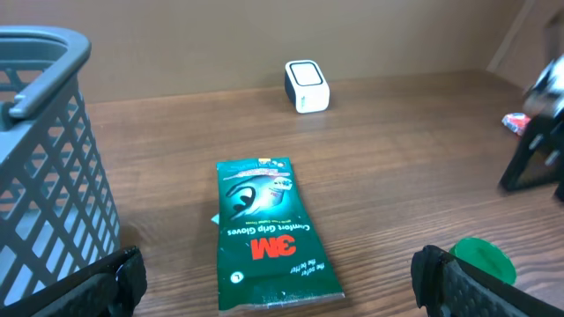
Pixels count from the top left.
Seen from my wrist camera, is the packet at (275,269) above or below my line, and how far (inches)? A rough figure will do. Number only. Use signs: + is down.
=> 8
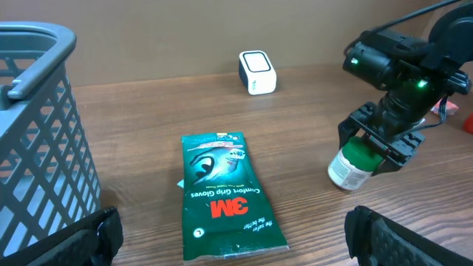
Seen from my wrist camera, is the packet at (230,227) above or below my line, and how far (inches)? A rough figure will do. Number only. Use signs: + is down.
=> 8
